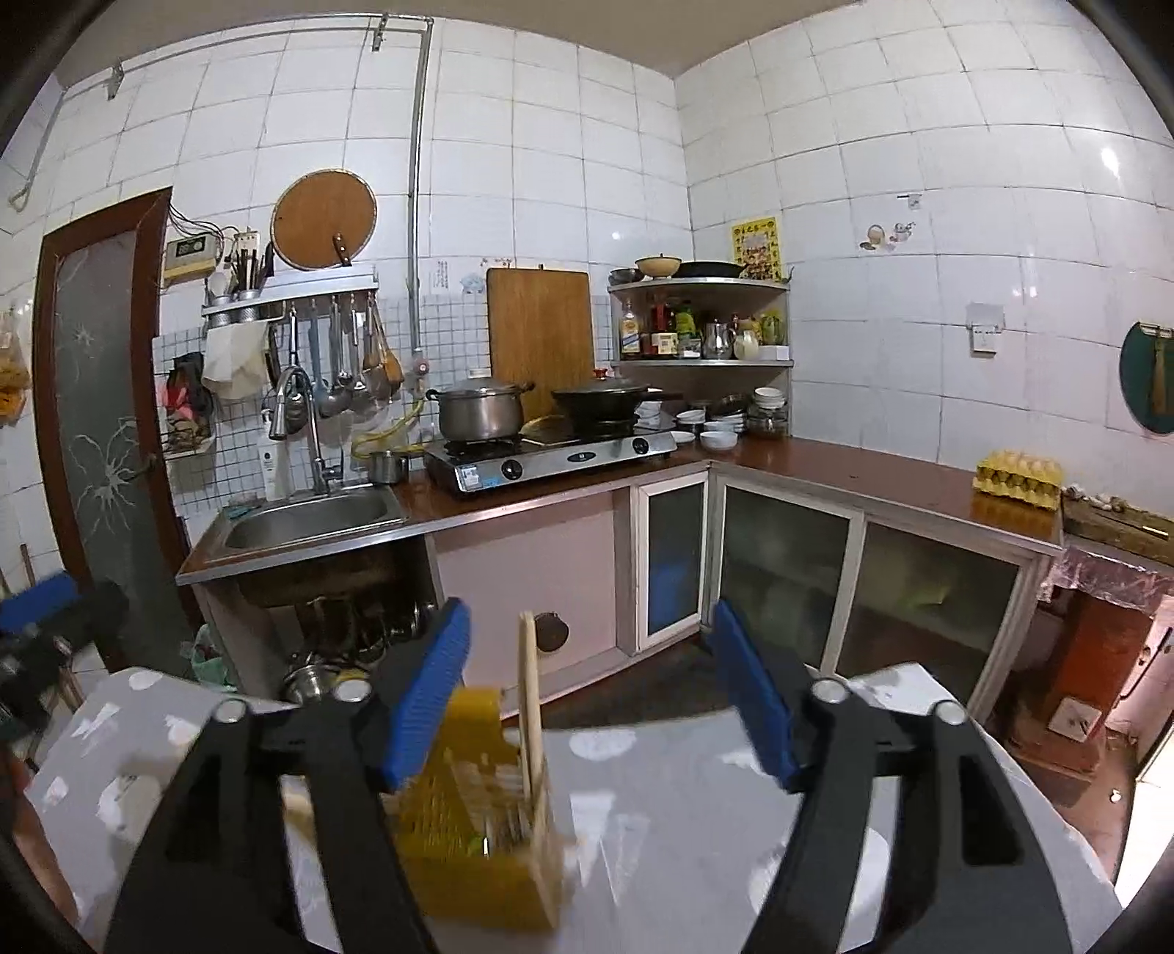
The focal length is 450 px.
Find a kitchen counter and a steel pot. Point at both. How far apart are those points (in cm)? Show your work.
Kitchen counter: at (844, 463), depth: about 128.8 cm
Steel pot: at (481, 412), depth: about 118.1 cm
Offset across the image: about 111.6 cm
Depth offset = 128.8 - 118.1 = 10.7 cm
Total distance = sqrt(offset across the image^2 + depth offset^2) = sqrt(111.6^2 + 10.7^2) = 112.1 cm
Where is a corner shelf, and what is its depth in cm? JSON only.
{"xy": [705, 362], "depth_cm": 161.9}
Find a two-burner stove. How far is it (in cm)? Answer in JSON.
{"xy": [551, 456], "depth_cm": 119.4}
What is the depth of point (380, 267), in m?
1.270
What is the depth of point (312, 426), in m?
1.173
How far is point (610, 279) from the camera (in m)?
1.757
